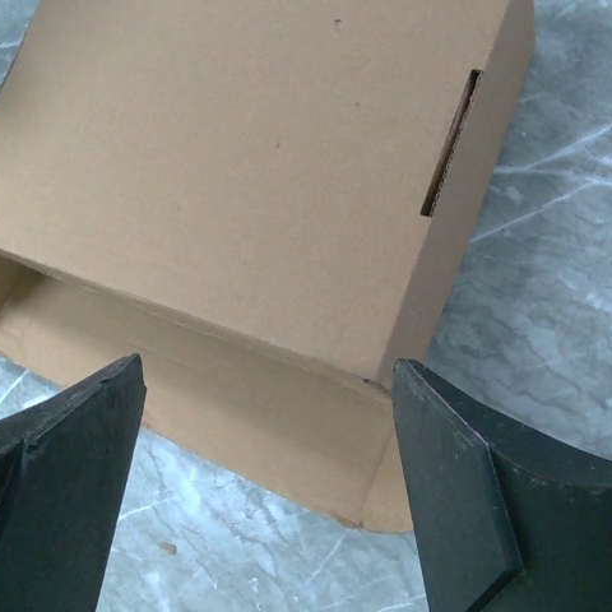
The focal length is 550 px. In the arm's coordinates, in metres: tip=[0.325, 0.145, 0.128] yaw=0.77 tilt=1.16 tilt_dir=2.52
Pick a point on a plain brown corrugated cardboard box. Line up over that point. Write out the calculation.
Plain brown corrugated cardboard box: at (209, 213)
Where the gripper would land: (372, 403)
Error right in the image ≈ -0.051 m
Error up in the image ≈ 0.074 m
Image right, in the arm's axes = (cos(yaw), sin(yaw)) = (cos(0.77), sin(0.77)) = (0.718, 0.696)
Image up, in the arm's axes = (-sin(yaw), cos(yaw)) = (-0.696, 0.718)
Move = error right * image right + error up * image up = -0.051 * (0.718, 0.696) + 0.074 * (-0.696, 0.718) = (-0.088, 0.018) m
Goal = tip + move = (0.325, 0.145) + (-0.088, 0.018) = (0.237, 0.163) m
Length of the move = sqrt((-0.088)^2 + 0.018^2) = 0.090 m
Lined up before the move (within 0.02 m)? 0.090 >= 0.02, so no
